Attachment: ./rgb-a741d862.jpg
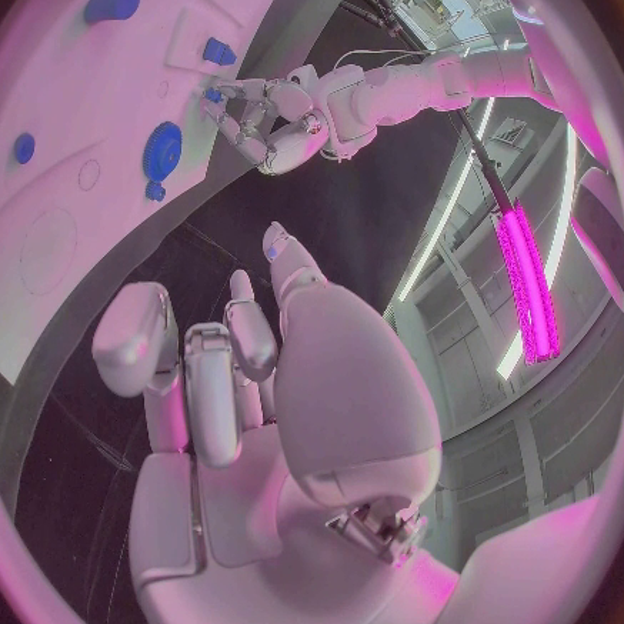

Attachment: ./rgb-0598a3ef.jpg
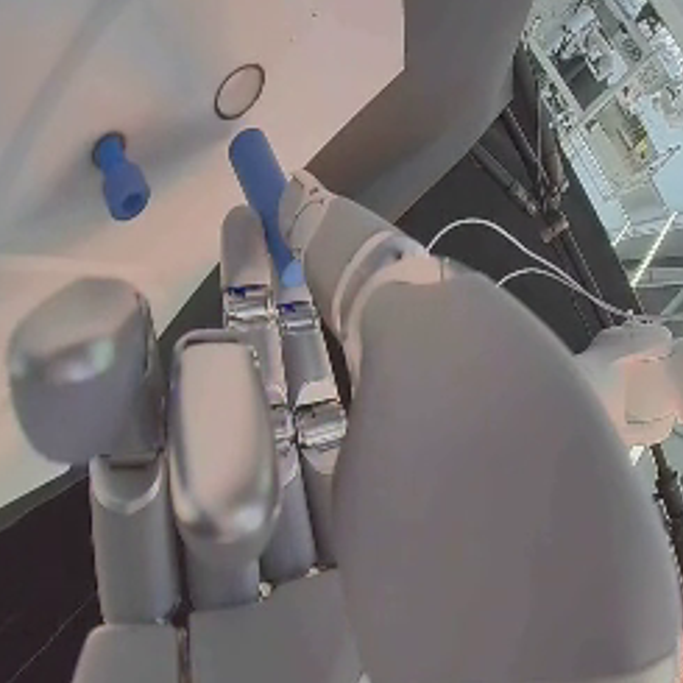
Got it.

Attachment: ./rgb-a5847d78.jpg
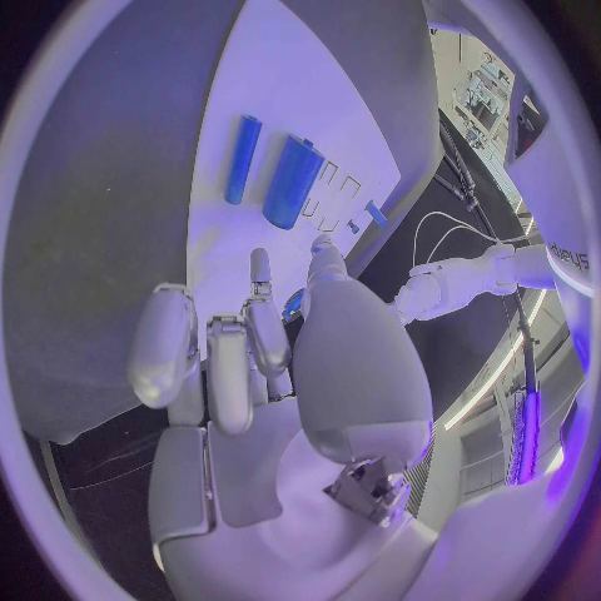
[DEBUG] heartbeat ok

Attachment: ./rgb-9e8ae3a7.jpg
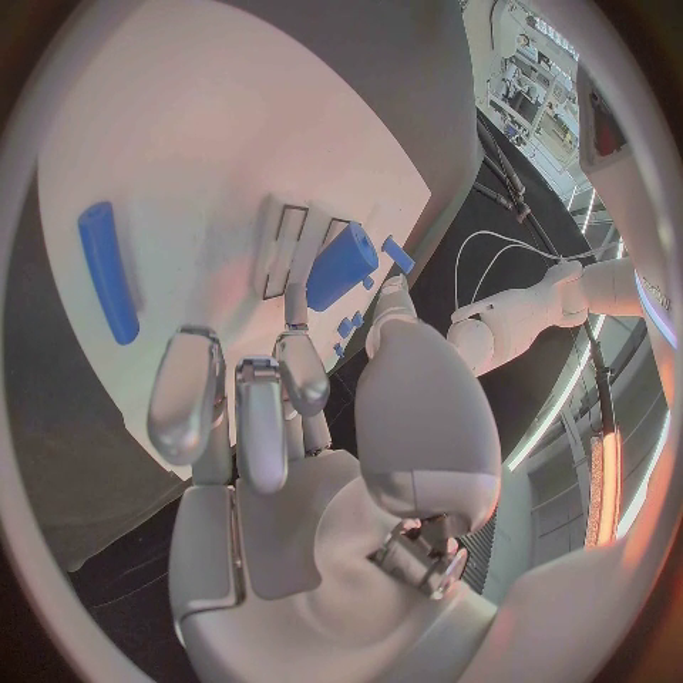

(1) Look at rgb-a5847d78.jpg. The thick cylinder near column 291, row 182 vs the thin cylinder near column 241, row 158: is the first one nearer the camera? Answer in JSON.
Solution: {"estimate": false}
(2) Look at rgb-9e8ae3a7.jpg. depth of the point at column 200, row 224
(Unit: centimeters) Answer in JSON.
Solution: {"estimate_cm": 7.3}
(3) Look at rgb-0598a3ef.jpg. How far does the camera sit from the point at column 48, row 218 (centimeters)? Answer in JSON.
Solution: {"estimate_cm": 10.6}
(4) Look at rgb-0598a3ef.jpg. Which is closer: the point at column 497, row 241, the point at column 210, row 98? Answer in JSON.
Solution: {"estimate": "point at column 210, row 98"}
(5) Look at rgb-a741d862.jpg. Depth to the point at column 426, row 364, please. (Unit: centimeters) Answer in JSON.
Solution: {"estimate_cm": 212.3}
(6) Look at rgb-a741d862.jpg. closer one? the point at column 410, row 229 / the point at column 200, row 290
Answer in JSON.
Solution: {"estimate": "point at column 200, row 290"}
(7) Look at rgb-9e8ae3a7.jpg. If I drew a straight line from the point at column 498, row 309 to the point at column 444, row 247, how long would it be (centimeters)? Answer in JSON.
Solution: {"estimate_cm": 39.6}
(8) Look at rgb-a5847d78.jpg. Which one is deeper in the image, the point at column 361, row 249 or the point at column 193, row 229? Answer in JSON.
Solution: {"estimate": "point at column 361, row 249"}
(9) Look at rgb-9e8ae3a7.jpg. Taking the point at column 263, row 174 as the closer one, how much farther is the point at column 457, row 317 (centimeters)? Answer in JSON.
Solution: {"estimate_cm": 23.6}
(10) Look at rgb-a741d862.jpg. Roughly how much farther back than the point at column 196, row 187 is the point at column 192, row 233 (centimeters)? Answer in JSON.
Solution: {"estimate_cm": 49.0}
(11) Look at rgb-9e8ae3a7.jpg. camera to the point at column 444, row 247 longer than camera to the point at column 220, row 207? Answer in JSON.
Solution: {"estimate": true}
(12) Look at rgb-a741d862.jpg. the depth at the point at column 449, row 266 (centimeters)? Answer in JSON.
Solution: {"estimate_cm": 217.7}
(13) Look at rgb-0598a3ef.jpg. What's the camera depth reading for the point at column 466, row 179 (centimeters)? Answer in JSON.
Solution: {"estimate_cm": 61.7}
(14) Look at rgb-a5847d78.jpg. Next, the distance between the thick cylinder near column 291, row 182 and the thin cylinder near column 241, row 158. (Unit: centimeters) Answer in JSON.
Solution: {"estimate_cm": 4.4}
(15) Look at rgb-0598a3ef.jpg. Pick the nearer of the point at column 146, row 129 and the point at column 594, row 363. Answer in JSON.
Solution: {"estimate": "point at column 146, row 129"}
